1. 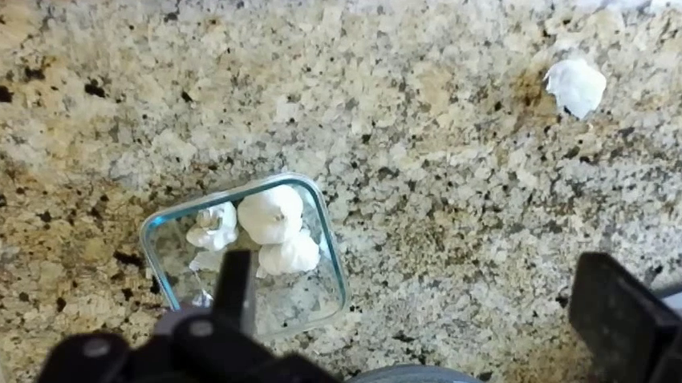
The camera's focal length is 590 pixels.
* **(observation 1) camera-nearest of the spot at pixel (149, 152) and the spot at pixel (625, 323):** The spot at pixel (625, 323)
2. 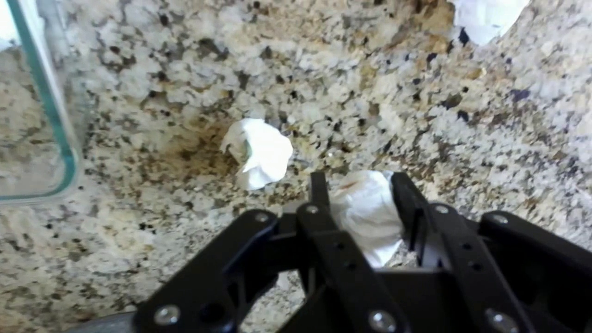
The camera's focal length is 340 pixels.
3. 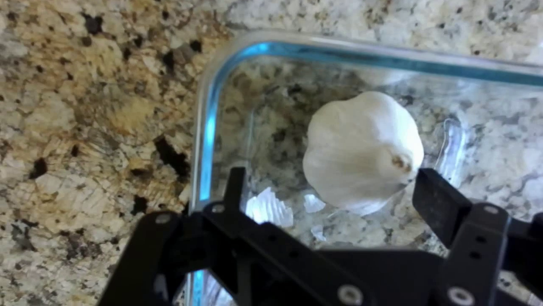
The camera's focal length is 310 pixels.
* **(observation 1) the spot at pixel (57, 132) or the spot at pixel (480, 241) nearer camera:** The spot at pixel (57, 132)
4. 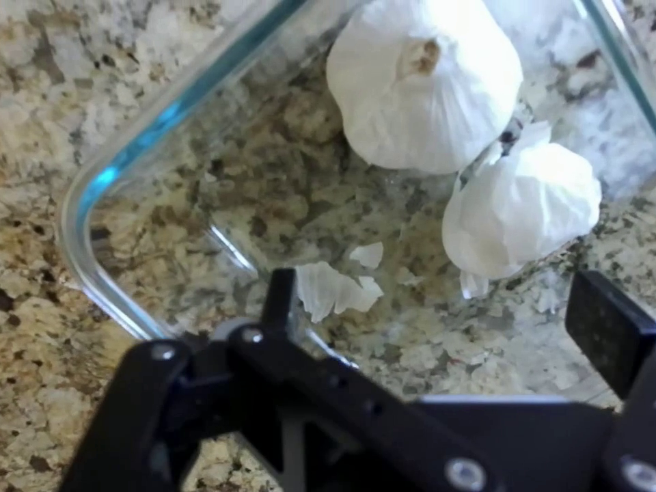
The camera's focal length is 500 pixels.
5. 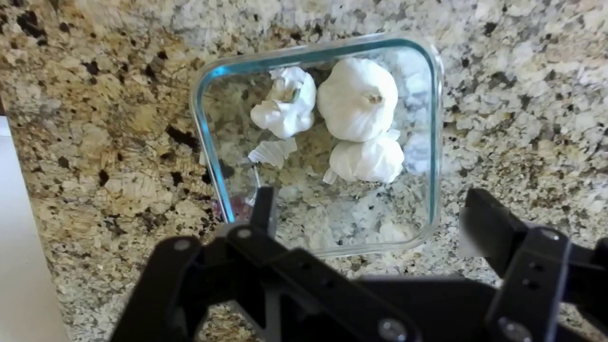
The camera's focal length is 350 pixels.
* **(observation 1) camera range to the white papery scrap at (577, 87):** 56.3 centimeters
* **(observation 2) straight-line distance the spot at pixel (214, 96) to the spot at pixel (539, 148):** 27.7 centimeters
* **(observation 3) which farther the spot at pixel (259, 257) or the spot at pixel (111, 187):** The spot at pixel (111, 187)
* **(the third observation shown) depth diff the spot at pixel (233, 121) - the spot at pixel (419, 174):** 3.2 centimeters
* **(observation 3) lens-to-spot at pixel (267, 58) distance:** 17.5 centimeters
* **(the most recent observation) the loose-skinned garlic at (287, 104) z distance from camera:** 24.0 centimeters
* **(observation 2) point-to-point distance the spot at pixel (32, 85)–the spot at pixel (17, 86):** 1.0 centimeters
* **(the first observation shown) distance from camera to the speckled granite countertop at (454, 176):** 59.4 centimeters
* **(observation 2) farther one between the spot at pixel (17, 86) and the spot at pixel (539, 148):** The spot at pixel (539, 148)
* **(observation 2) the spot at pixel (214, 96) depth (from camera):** 25.1 centimeters
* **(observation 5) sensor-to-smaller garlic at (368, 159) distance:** 26.5 centimeters
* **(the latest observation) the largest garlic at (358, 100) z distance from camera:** 24.3 centimeters
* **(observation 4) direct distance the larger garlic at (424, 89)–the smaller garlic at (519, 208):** 5.1 centimeters
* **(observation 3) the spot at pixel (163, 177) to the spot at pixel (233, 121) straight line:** 6.0 centimeters
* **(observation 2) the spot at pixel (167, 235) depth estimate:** 30.2 centimeters
